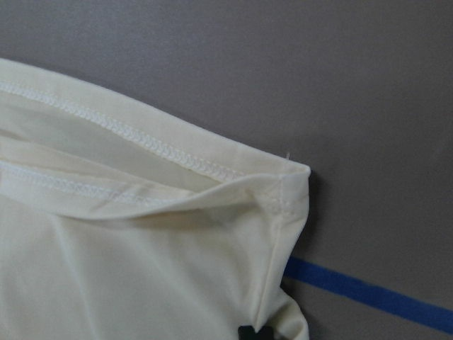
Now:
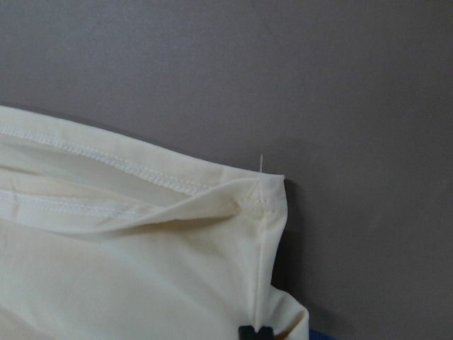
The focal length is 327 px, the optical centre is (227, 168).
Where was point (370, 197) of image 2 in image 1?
[430, 128]
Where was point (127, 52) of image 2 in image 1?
out of view
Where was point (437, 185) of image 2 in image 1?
out of view
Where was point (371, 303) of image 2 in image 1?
[431, 256]
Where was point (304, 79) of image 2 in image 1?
out of view
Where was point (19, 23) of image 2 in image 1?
out of view
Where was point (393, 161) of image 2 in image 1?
out of view
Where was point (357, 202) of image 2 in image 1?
[413, 135]
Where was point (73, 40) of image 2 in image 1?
out of view
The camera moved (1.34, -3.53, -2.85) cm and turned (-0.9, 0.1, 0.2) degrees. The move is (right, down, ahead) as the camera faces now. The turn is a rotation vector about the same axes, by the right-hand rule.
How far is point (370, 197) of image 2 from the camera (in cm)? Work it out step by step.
Same point in image 1: (430, 128)
Lens distortion: small
Without the rotation = (430, 128) rotated by (0.9, -0.1, -0.2) degrees = (429, 122)
Shift in y = 122 − 197 = -75 px
Pixels from centre = 122 − 168 = -46 px
Depth = (focal length × move down − pixels from centre × move ahead) ÷ shift = (327 × (-3.53) − (-46) × (-2.85)) ÷ (-75) = (-1154.31 − 131.1) ÷ (-75) = -1285.41 ÷ (-75) = 17.1 cm
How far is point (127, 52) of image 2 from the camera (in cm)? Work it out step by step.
Same point in image 1: out of view, so can't triangulate
Estimated depth ≈ 20.1 cm
